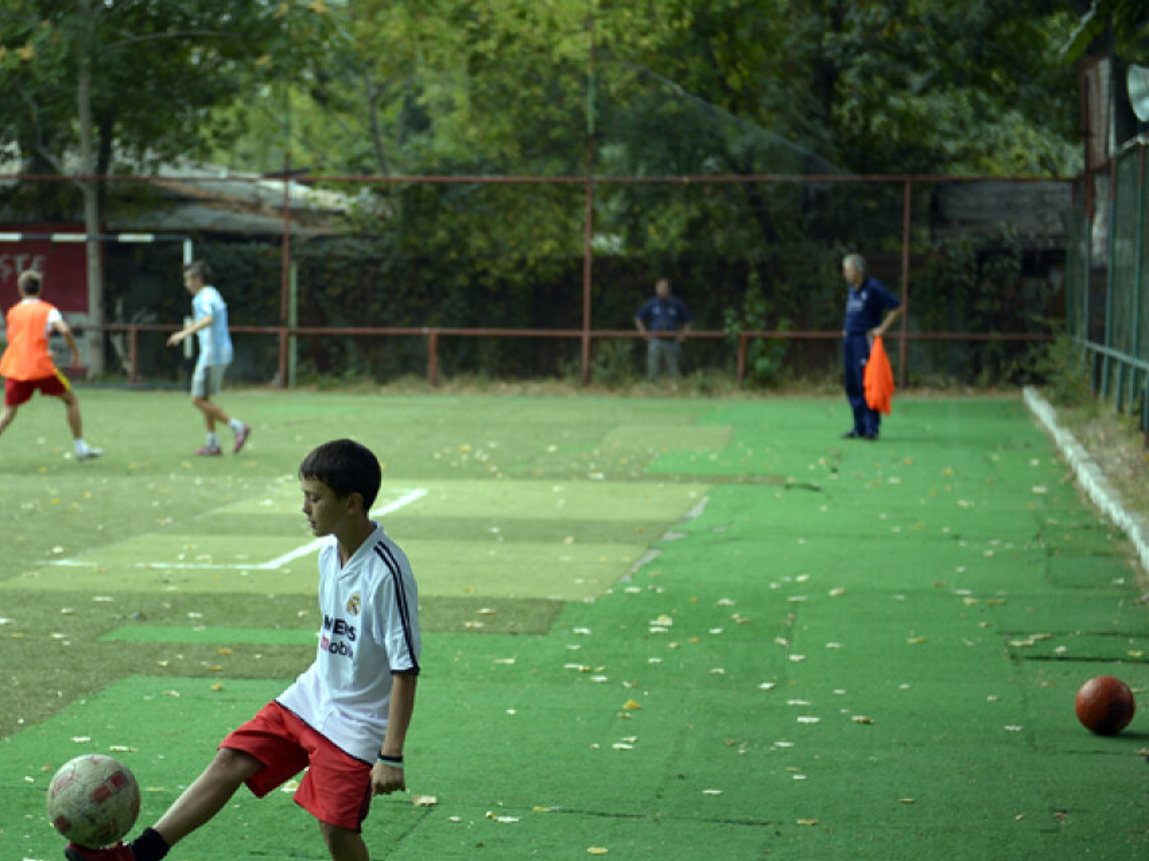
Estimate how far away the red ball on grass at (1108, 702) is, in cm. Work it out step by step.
Edge pixels: (1105, 675), (1105, 736)
True size ≈ 24.9 cm
Size in the image = 736 - 675 = 61 px
Focal length ≈ 1870 px
Distance = focal length × true size / size in the image = 1870 × 24.9 / 61 = 763.3 cm
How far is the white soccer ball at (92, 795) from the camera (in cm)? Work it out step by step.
Edge pixels: (45, 801), (140, 801)
True size ≈ 24.8 cm
Size in the image = 140 - 45 = 95 px
Distance = focal length × true size / size in the image = 1870 × 24.8 / 95 = 488.2 cm
